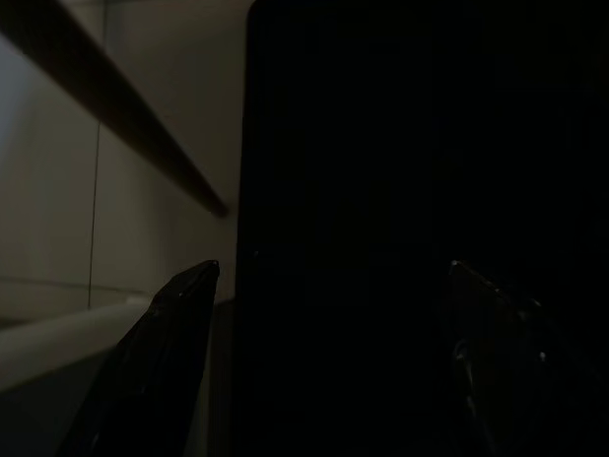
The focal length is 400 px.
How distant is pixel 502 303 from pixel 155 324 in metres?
0.07

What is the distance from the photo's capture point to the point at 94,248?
2.533 ft

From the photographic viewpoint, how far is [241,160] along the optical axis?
0.72m

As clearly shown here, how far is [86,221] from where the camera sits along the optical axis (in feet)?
2.54

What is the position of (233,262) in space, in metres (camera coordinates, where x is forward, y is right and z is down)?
(0.716, -0.131, 0.061)

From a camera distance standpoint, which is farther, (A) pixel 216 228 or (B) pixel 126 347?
(A) pixel 216 228

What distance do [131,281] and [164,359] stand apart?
757 mm

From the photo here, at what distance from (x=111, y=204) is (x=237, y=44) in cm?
39.4

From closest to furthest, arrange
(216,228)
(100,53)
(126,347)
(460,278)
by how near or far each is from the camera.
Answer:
(126,347)
(460,278)
(100,53)
(216,228)

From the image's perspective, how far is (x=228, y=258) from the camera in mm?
719

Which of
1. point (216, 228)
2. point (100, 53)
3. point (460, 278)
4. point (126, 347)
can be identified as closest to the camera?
point (126, 347)

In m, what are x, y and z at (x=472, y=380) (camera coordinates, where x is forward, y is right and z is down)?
(0.091, 0.039, 0.036)

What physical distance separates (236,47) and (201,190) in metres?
0.30

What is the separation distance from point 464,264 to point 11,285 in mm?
955

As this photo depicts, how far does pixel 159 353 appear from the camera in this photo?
2.80 inches

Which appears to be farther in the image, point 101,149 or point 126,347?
point 101,149

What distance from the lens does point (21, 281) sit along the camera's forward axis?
79.5 centimetres

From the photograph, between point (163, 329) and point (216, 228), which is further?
point (216, 228)

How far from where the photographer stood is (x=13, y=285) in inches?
31.39

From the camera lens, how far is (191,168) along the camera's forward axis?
597 millimetres

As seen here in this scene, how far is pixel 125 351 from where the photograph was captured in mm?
71

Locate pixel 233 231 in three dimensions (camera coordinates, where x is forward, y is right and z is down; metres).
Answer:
(0.720, -0.131, 0.006)

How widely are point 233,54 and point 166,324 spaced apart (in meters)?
0.76
